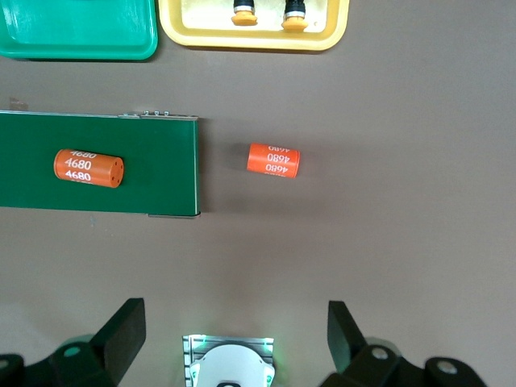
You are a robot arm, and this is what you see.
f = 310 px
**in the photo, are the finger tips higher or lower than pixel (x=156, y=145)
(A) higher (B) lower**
B

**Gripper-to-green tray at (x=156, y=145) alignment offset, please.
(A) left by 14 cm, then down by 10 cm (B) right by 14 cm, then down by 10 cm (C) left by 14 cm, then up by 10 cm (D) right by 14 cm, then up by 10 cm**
C

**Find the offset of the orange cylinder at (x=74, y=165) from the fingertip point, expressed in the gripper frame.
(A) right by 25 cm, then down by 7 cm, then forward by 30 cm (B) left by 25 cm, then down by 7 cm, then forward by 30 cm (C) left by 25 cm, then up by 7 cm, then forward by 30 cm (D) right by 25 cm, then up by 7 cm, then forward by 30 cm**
C

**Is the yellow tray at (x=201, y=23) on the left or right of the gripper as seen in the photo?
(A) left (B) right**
A

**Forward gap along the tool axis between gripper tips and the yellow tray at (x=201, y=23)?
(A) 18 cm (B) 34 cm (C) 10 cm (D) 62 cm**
B

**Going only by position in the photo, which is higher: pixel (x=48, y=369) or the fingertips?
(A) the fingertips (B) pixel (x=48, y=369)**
A

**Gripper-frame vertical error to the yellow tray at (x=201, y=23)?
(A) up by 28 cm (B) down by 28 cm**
A

